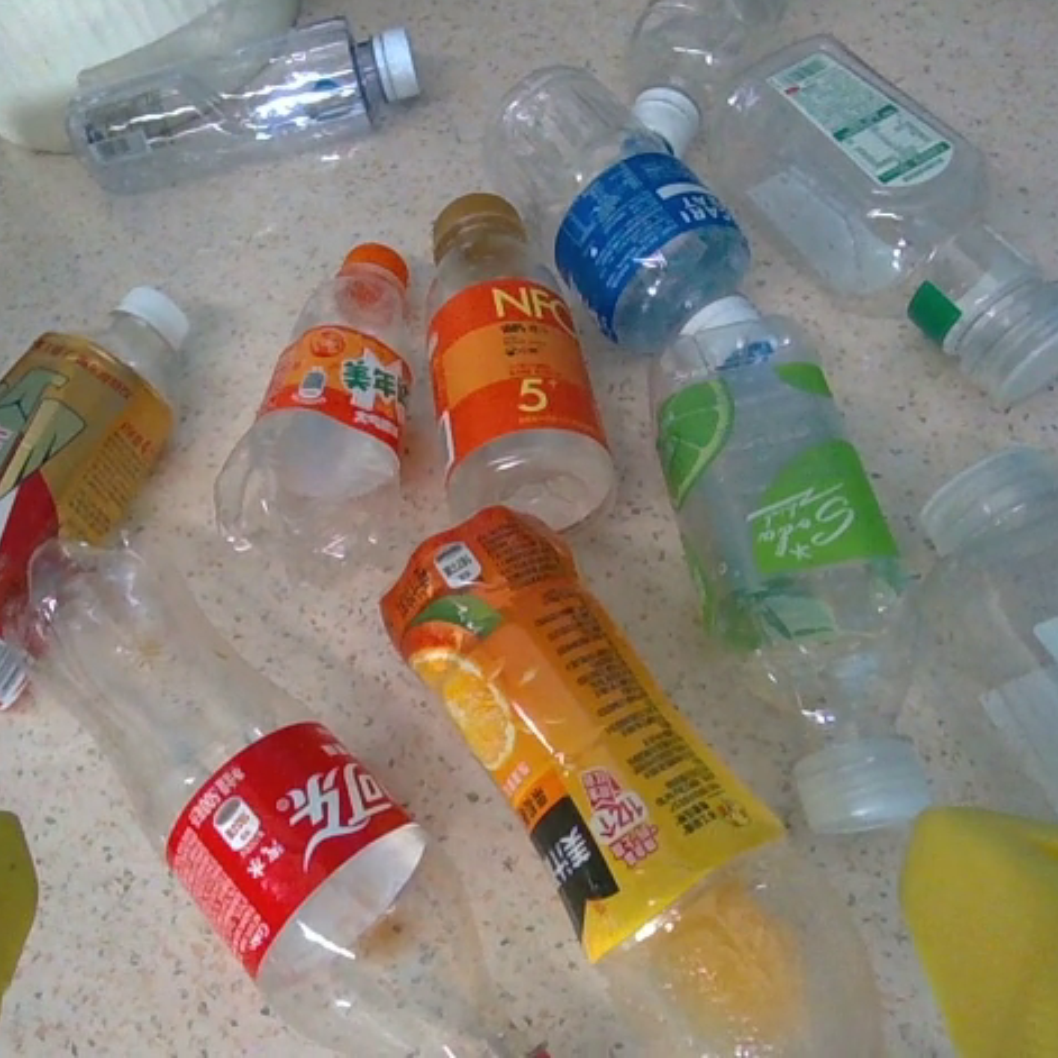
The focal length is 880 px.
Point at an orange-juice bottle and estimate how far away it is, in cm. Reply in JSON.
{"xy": [724, 944], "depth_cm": 20.8}
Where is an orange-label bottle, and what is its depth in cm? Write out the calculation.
Pixel: (630, 805)
Edges: (441, 533), (685, 891)
Size in pixels = √((685 - 441)² + (891 - 533)²) = 433 px
True size ≈ 11.8 cm
Depth = focal length · true size / size in pixels = 880 · 11.8 / 433 = 24.0 cm
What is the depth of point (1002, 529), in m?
0.253
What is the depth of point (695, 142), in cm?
39.1
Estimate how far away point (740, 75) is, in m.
0.353
